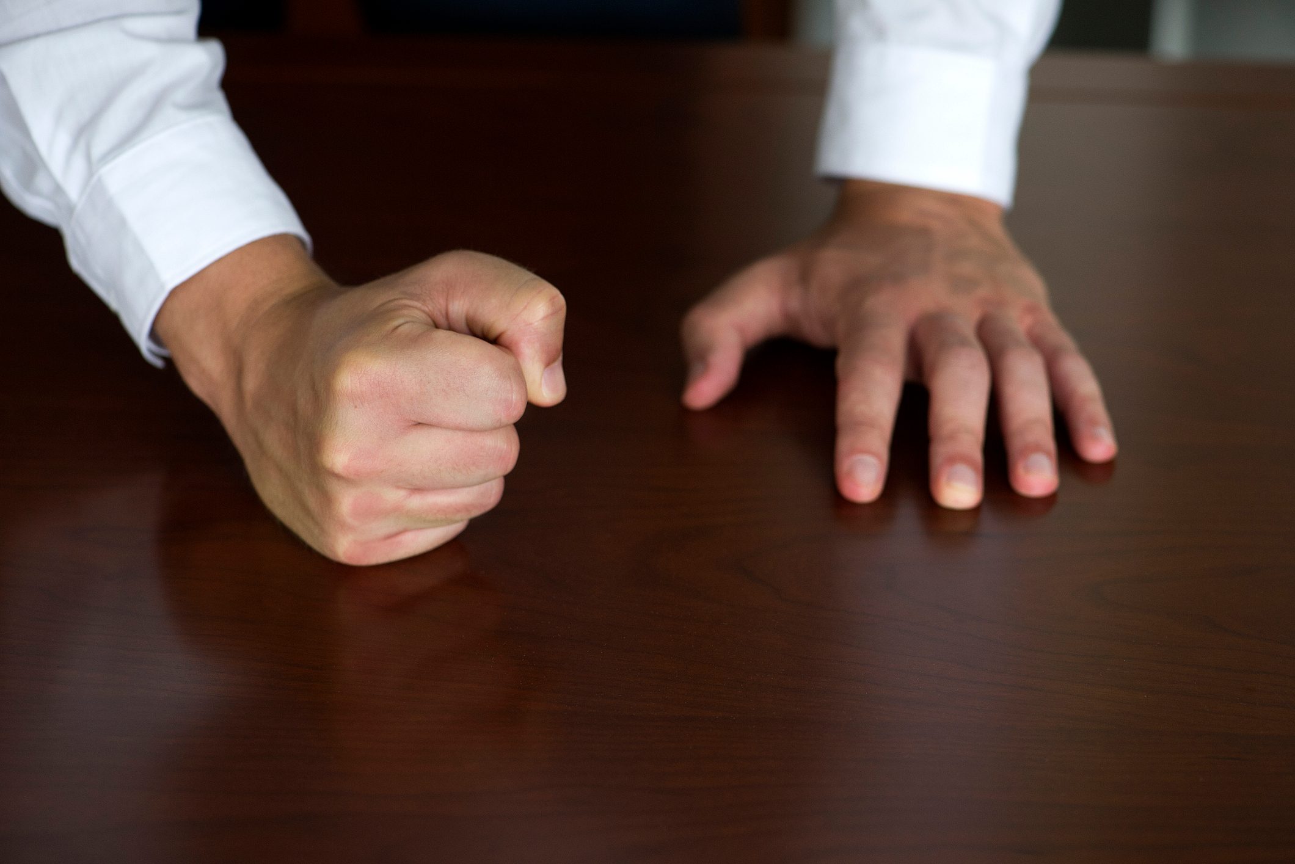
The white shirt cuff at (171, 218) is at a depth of 79cm.
